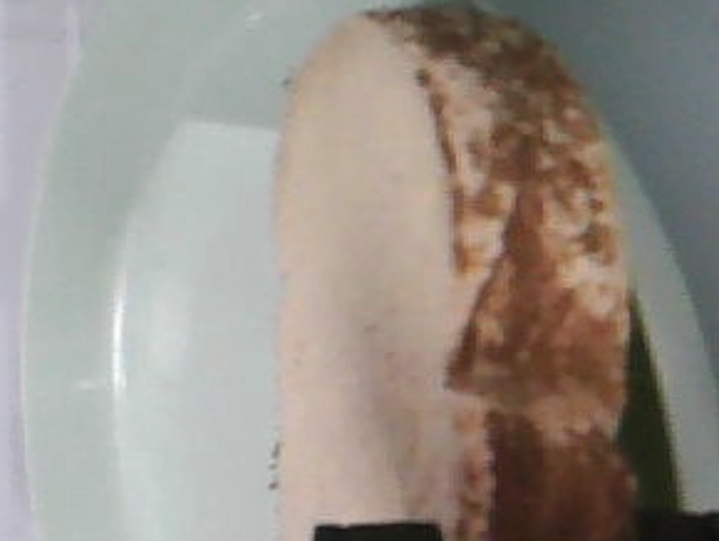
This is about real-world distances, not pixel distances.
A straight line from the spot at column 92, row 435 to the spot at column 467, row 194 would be 19 cm long.
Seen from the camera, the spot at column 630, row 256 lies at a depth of 14 cm.
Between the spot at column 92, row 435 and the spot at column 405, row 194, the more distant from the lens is the spot at column 92, row 435.
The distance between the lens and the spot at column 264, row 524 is 24 cm.
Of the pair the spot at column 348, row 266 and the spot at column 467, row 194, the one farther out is the spot at column 348, row 266.
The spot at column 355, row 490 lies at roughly 13 cm from the camera.
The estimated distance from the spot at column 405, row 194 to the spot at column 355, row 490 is 3 cm.
